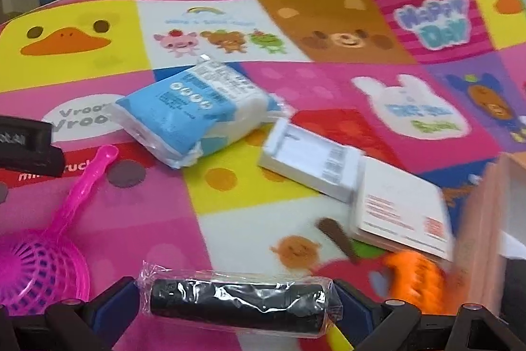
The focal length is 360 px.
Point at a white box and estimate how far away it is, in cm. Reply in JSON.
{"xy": [310, 161], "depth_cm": 27.2}
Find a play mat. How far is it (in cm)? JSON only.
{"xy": [227, 182], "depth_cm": 26.0}
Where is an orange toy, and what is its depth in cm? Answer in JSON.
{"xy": [415, 275], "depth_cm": 19.0}
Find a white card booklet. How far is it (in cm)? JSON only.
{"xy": [401, 218], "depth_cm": 23.9}
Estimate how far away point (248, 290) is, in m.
0.123
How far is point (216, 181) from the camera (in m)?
0.260
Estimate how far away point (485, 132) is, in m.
0.370
